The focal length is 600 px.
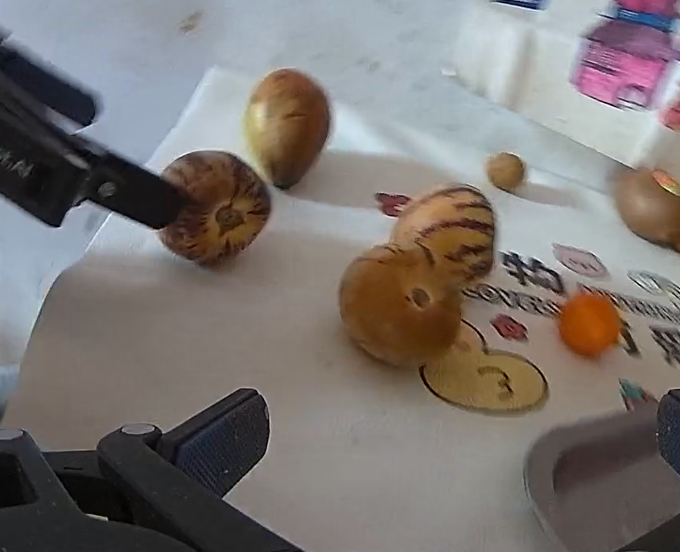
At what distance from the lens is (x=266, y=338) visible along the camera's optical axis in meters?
0.244

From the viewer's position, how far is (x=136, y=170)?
8.20 inches

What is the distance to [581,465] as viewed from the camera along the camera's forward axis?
222mm

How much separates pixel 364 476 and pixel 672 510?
0.445ft

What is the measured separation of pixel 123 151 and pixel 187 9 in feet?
0.465

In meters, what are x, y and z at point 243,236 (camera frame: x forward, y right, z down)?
(0.260, -0.042, -0.017)

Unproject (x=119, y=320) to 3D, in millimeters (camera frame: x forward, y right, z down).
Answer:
(223, -87, 18)

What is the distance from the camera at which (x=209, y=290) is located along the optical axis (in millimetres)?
255

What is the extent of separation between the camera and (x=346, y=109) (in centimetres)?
44.5

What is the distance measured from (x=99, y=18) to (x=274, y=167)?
255 mm

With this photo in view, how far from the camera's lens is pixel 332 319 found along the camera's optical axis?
265mm

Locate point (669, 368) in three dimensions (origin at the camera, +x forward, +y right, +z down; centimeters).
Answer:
(30.0, 18.4, 5.5)

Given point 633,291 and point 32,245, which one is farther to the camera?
point 32,245

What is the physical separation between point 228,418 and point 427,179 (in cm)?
31.4

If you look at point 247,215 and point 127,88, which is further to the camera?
point 127,88

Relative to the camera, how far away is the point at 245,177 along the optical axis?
0.829 feet

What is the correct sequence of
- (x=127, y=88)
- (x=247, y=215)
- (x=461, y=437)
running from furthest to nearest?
(x=127, y=88) → (x=247, y=215) → (x=461, y=437)

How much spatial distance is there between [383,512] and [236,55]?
1.222 feet

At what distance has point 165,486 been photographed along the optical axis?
75 millimetres

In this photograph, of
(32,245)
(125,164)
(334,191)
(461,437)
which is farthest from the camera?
(32,245)

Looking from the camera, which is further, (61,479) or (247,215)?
(247,215)

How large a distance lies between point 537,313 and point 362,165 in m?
0.152

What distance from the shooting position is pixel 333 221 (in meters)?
0.328
